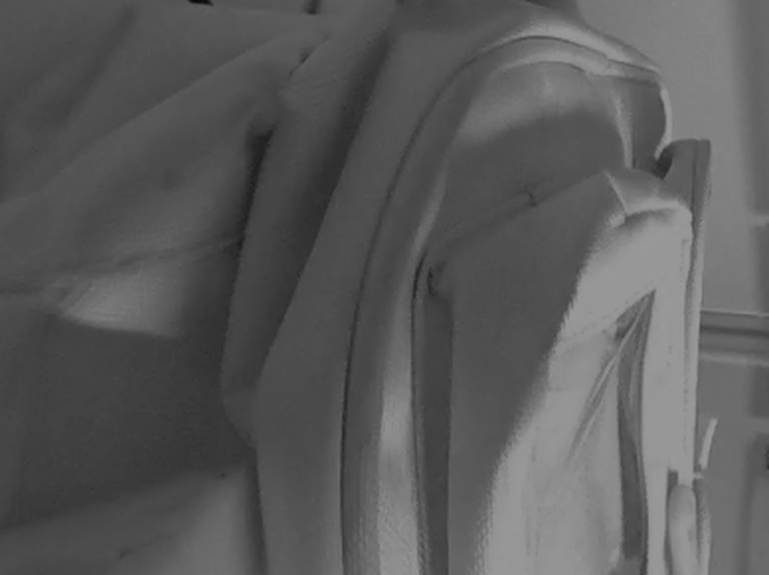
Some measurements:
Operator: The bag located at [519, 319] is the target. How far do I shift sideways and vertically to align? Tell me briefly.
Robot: Shift it 0.001 m right and 0.022 m up.
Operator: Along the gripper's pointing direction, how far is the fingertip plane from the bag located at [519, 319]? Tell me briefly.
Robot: The bag located at [519, 319] is 0.007 m ahead.
